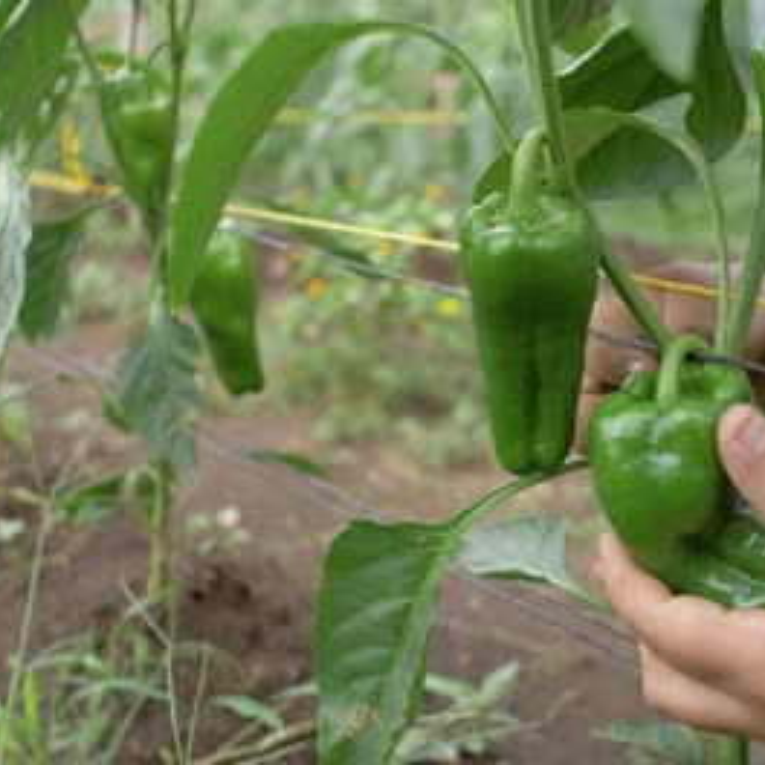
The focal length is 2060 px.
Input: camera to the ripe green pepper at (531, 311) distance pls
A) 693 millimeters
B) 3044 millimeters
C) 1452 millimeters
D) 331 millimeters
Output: A) 693 millimeters
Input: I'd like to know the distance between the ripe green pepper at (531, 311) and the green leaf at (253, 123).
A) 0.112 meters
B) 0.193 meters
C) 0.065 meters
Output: A) 0.112 meters
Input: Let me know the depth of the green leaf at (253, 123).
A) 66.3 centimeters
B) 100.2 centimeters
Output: A) 66.3 centimeters
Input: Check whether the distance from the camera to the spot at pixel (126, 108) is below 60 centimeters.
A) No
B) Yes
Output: A) No
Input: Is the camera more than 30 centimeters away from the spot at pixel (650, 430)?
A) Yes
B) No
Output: A) Yes
